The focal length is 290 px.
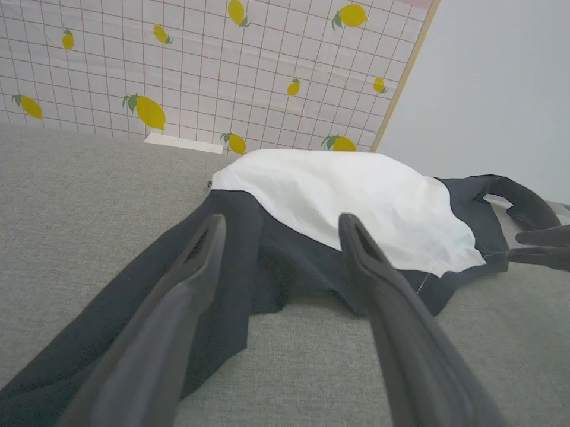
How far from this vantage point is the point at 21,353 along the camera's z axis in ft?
0.459

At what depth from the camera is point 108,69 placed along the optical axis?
28.37 inches

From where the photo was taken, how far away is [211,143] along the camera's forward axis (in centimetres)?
86.8

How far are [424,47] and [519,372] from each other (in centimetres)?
97.7

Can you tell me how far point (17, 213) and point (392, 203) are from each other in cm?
32.4

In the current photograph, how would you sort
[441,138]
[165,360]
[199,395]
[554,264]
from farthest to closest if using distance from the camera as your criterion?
[441,138], [554,264], [199,395], [165,360]

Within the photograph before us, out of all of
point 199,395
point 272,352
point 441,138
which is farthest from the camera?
point 441,138

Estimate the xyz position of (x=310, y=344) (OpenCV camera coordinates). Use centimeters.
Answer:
(1.6, 8.3, 18.6)

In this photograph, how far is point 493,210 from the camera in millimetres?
413

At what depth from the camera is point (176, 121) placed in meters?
0.821

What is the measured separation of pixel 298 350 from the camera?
18.1 centimetres

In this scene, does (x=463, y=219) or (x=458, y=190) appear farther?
(x=458, y=190)

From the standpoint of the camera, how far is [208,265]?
0.262ft

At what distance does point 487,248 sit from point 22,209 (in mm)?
436

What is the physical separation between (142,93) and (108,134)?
0.174 meters

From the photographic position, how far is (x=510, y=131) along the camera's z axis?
1097 millimetres

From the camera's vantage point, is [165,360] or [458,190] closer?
[165,360]

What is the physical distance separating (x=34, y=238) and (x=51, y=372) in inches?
4.32

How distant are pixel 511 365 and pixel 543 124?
4.185 ft

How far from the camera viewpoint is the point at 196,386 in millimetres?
150

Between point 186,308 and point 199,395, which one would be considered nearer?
point 186,308

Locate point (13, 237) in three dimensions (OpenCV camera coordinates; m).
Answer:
(-0.194, 0.017, 0.192)

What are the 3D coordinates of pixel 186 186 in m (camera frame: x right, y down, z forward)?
(-0.101, -0.028, 0.289)
